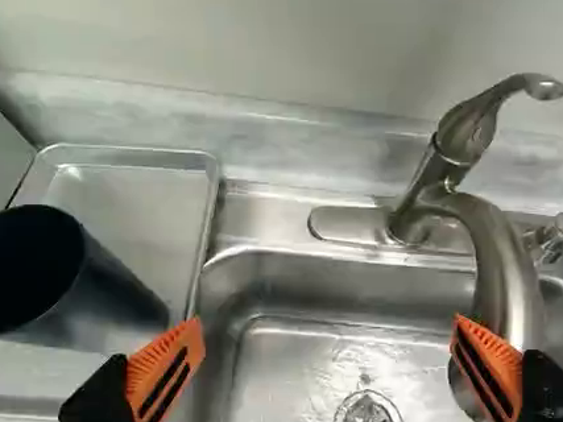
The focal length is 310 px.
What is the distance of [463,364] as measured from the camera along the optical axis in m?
0.146

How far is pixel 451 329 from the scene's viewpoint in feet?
1.631

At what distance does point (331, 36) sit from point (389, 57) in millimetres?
63

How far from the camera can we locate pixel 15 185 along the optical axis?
16.36 inches

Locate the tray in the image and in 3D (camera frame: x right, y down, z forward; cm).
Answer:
(147, 206), at (-16.9, -0.3, 43.3)

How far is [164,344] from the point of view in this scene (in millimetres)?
149

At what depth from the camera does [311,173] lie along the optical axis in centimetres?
45.5

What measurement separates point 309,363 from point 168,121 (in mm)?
413

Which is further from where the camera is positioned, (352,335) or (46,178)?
(352,335)

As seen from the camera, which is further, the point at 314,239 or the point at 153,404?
the point at 314,239

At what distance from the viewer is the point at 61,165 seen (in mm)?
468

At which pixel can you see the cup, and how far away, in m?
(107, 302), 0.239 m

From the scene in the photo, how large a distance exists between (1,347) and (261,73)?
397mm

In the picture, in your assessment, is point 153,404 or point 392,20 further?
point 392,20

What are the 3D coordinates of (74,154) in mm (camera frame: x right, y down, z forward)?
(-271, -71, 468)

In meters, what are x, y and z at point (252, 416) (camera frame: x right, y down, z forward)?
(-0.046, 0.320, 0.467)

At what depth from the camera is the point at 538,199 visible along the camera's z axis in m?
0.423

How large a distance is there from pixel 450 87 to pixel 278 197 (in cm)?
24.6

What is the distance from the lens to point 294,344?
0.519 metres

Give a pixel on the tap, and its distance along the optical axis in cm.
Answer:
[504, 252], 17.2 cm
